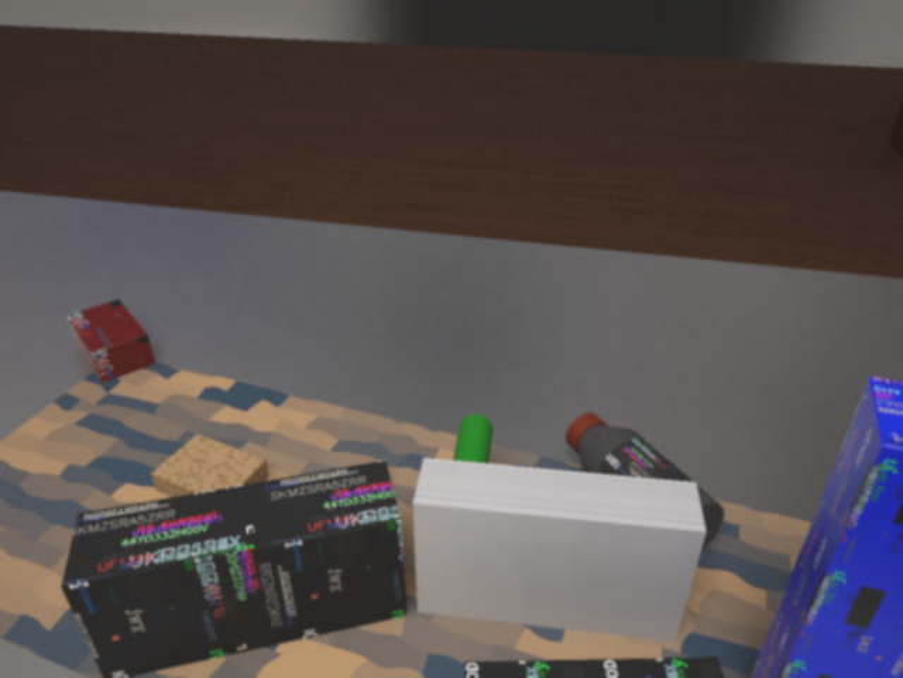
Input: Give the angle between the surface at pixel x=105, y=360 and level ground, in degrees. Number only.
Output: 90
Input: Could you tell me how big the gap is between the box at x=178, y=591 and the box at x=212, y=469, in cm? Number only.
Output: 5.5
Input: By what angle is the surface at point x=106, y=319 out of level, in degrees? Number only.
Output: 0
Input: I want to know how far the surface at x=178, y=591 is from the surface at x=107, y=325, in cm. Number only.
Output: 34.5
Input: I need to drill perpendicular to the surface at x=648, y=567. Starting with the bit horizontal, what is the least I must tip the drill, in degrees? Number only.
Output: 0
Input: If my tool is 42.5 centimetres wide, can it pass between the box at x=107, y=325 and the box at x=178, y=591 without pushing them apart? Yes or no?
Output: No.
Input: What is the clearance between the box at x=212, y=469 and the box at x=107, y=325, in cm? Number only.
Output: 13.5
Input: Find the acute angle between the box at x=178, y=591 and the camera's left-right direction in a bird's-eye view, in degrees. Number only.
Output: 14
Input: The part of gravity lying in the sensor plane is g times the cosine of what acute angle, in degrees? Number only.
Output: 34
